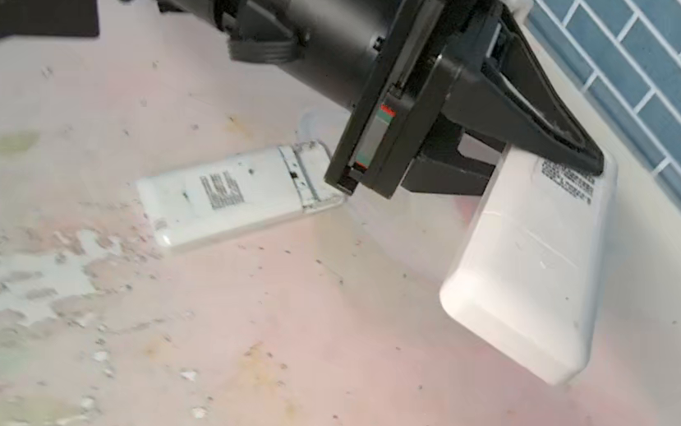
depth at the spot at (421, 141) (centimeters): 21.7
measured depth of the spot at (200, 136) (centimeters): 47.2
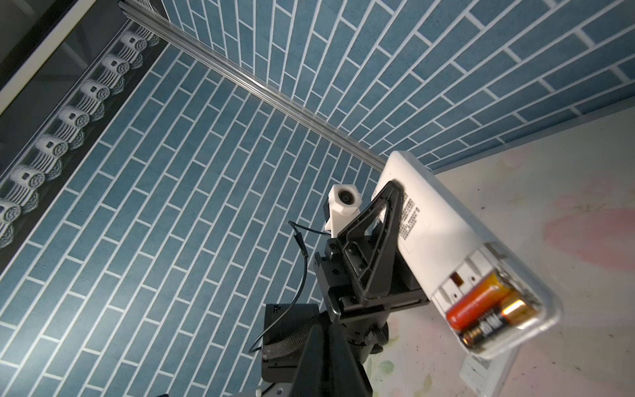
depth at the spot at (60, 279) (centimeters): 49.9
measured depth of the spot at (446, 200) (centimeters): 13.6
